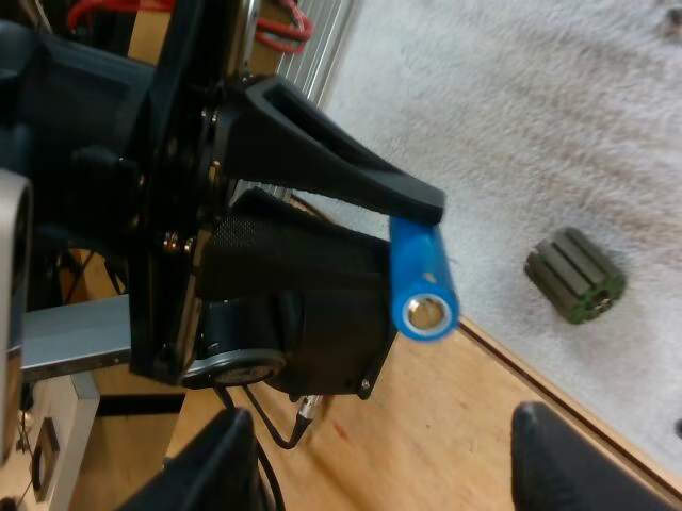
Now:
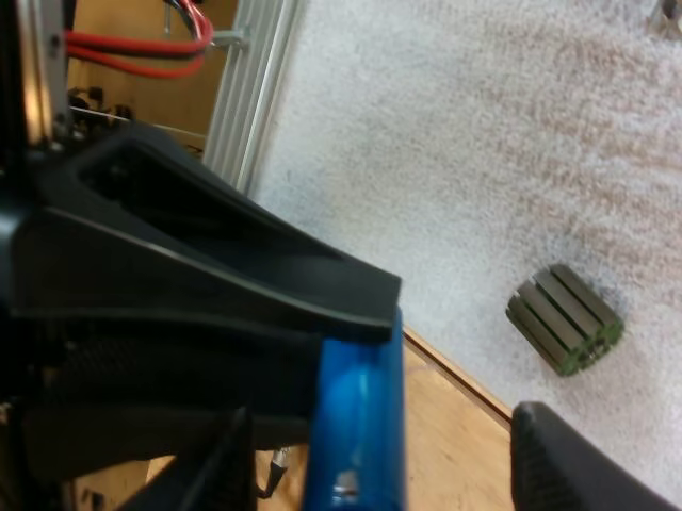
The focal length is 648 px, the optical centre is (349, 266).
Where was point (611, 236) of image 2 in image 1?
[619, 207]
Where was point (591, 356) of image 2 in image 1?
[597, 307]
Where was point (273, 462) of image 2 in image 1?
[299, 414]
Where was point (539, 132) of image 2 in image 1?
[561, 120]
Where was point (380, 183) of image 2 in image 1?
[416, 167]
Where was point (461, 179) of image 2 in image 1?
[490, 161]
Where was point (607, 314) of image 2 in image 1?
[613, 269]
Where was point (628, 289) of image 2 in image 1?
[632, 251]
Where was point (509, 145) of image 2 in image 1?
[534, 131]
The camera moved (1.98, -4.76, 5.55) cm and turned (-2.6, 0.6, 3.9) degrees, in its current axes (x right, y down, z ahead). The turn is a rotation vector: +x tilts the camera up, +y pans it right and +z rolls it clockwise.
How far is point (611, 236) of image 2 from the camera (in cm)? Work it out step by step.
Match in image 1: (619, 207)
Lens distortion: small
Without the rotation = (619, 207) rotated by (2.6, -0.6, -3.9) degrees = (607, 159)
Shift in y = 159 − 236 = -77 px
Pixels from centre = 159 − 266 = -107 px
Depth = (focal length × move down − pixels from centre × move ahead) / shift = (648 × (-4.76) − (-107) × 5.55) / (-77) = (-3084.48 − (-593.85)) / (-77) = -2490.63 / (-77) = 32.3 cm
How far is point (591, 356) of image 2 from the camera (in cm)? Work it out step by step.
Match in image 1: (597, 307)
Lens distortion: small
Without the rotation = (597, 307) rotated by (2.6, -0.6, -3.9) degrees = (590, 261)
Shift in y = 261 − 356 = -95 px
Pixels from centre = 261 − 266 = -5 px
Depth = (focal length × move down − pixels from centre × move ahead) / shift = (648 × (-4.76) − (-5) × 5.55) / (-95) = (-3084.48 − (-27.75)) / (-95) = -3056.73 / (-95) = 32.2 cm
